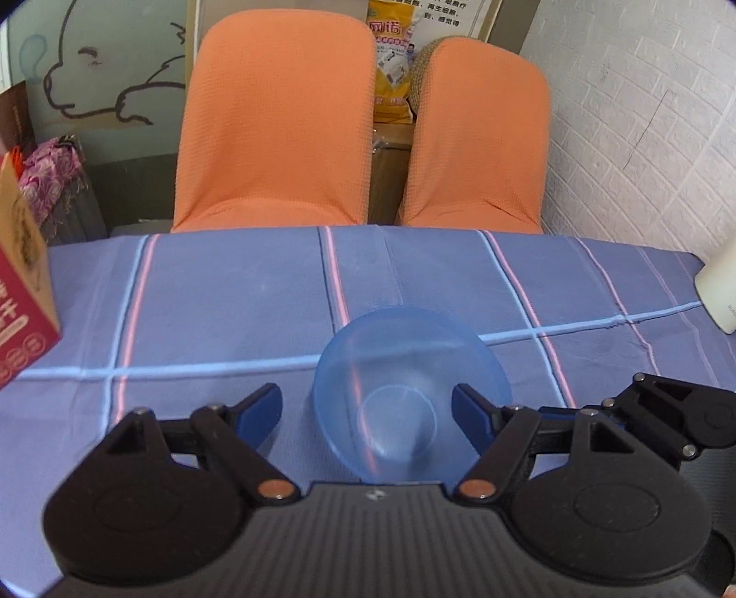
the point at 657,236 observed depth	0.587 metres
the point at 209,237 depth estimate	0.247 metres
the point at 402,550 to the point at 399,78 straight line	1.075 metres
